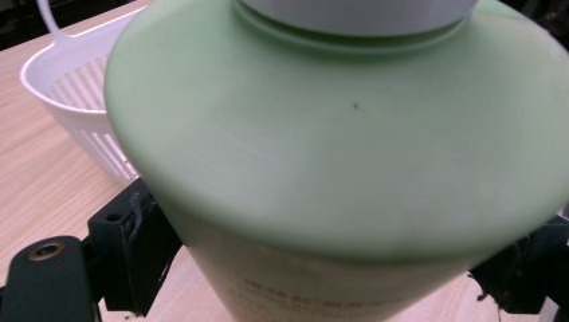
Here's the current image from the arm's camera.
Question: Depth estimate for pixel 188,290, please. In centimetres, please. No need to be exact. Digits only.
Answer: 20

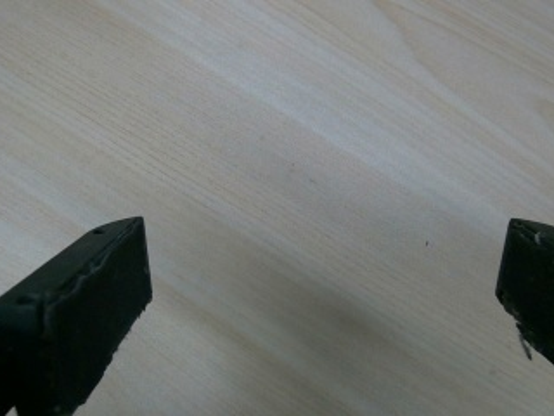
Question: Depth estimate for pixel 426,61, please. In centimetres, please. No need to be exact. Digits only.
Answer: 16

